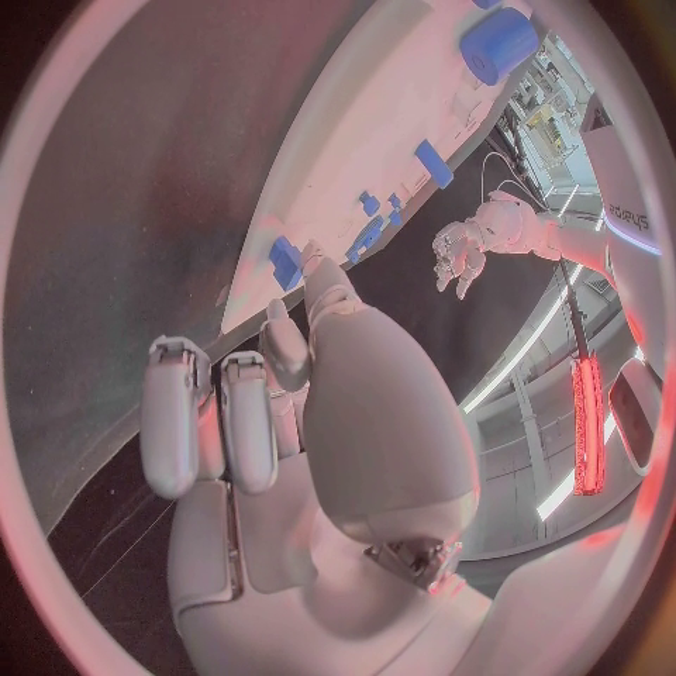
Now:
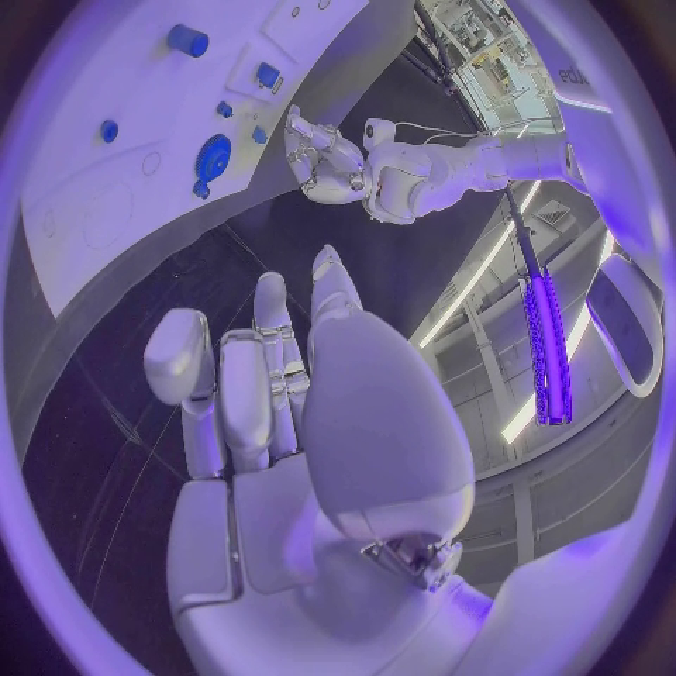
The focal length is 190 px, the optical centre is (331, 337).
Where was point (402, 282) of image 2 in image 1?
[460, 347]
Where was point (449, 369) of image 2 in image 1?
[490, 439]
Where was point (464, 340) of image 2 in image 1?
[508, 410]
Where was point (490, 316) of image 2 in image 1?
[537, 387]
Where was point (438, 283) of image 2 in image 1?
[493, 352]
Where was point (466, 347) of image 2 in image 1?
[510, 418]
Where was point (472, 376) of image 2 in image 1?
[512, 449]
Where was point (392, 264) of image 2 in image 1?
[453, 328]
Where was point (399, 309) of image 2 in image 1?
[454, 372]
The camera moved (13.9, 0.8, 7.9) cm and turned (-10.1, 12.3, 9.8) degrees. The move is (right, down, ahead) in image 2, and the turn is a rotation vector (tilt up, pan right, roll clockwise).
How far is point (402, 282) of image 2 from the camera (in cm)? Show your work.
Same point in image 1: (460, 347)
Lens distortion: too large to triangulate
Estimated depth ≈ 121.0 cm
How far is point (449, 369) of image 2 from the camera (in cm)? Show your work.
Same point in image 1: (490, 439)
Lens distortion: too large to triangulate
Estimated depth ≈ 261.2 cm
